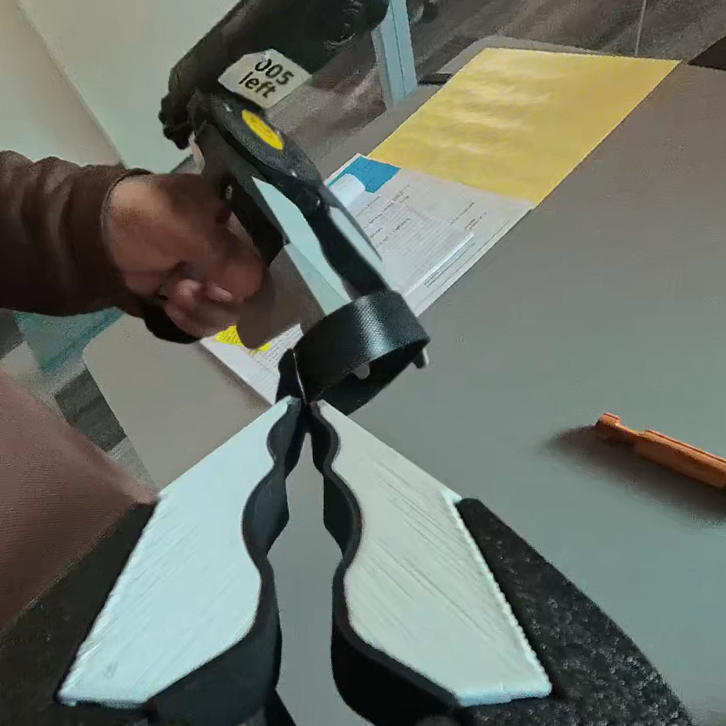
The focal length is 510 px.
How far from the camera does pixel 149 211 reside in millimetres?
282

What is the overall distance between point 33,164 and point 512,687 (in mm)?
372

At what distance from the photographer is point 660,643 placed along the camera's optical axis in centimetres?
31.7

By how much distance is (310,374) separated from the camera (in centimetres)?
14.8

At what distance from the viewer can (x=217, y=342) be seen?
0.60 metres

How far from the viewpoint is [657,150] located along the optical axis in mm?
615

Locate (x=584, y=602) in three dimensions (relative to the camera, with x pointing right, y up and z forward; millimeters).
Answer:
(33, -38, 76)

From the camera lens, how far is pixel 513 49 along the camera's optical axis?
0.83m

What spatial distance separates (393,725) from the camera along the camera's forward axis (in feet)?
0.21

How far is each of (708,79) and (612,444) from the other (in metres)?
0.47

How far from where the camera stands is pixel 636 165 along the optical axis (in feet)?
2.00

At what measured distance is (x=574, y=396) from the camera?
450 mm

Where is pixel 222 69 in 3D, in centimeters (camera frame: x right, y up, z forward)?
(-7.0, 13.3, 26.6)

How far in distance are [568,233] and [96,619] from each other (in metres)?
0.58

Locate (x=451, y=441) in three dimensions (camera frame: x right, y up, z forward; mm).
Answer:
(74, -75, 448)
